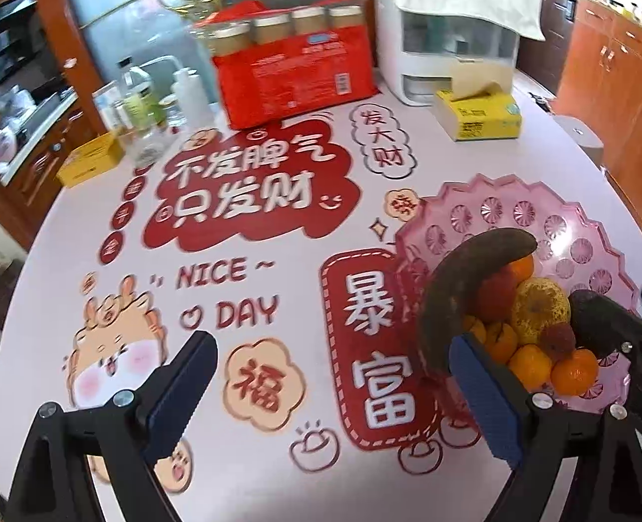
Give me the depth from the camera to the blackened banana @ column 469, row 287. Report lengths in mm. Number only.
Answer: 208
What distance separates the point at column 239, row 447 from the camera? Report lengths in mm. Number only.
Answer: 240
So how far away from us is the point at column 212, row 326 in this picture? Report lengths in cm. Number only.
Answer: 31.2
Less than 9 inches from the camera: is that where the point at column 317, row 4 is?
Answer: nope
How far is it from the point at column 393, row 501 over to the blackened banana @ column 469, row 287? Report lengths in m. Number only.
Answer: 0.193
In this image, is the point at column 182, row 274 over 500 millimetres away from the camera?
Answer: nope
